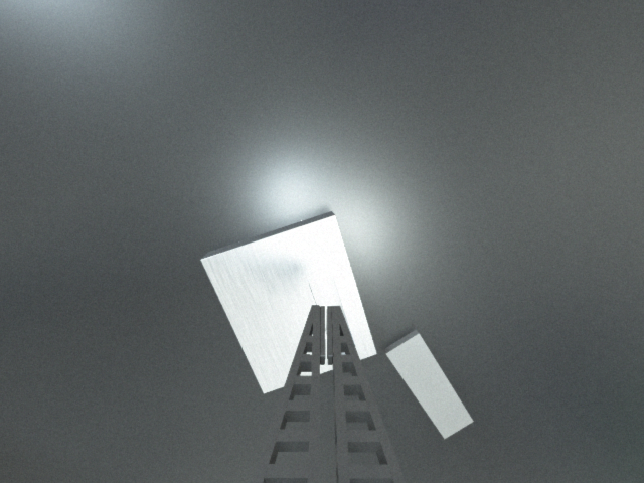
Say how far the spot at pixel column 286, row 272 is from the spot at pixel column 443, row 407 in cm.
20.6 centimeters.
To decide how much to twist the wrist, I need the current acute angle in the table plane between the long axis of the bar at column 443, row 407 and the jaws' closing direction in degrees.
56°.
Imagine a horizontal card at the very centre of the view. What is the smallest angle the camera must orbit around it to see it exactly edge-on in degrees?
74°.
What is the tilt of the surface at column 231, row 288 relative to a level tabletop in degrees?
0°.
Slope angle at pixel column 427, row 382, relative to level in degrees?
0°.
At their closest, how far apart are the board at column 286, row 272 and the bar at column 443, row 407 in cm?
1.6 centimeters.
